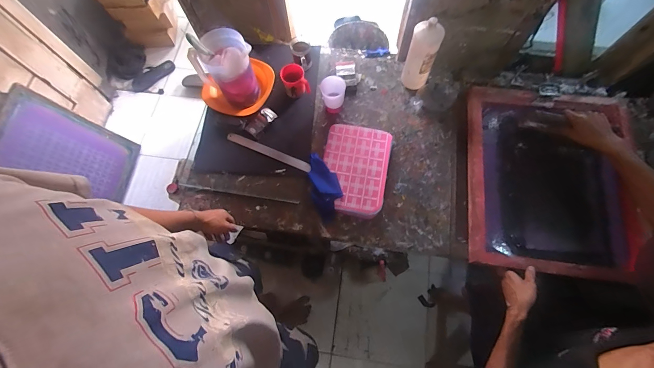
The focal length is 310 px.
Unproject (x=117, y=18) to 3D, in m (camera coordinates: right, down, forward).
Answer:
(-1.371, -1.081, 2.013)

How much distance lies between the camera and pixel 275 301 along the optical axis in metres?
1.46

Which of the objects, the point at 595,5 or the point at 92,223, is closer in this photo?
the point at 92,223

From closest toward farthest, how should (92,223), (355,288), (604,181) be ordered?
(92,223) → (604,181) → (355,288)

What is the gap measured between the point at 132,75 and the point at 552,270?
2.51 metres

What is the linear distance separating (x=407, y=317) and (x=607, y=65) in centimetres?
132.8

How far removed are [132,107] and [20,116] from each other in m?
0.69

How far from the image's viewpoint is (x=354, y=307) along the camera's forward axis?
1.45m

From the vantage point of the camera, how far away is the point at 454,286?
145.0 cm

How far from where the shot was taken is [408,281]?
1521 millimetres

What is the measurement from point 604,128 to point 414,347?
1127mm

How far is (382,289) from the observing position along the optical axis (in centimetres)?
144.9

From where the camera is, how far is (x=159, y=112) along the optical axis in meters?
2.02

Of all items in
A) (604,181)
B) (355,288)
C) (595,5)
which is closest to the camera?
(604,181)

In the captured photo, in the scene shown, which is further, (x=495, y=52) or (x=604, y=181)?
(x=495, y=52)

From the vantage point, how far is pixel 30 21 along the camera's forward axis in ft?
5.03

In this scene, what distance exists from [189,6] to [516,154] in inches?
49.23

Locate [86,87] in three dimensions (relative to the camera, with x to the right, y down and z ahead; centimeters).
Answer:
(-143.6, -57.5, 183.5)

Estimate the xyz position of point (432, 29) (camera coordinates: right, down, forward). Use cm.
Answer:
(29.0, -42.4, 84.2)

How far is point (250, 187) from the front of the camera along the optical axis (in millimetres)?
957

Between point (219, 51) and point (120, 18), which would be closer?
point (219, 51)

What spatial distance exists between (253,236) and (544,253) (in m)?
0.95

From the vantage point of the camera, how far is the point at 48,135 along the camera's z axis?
151.9cm
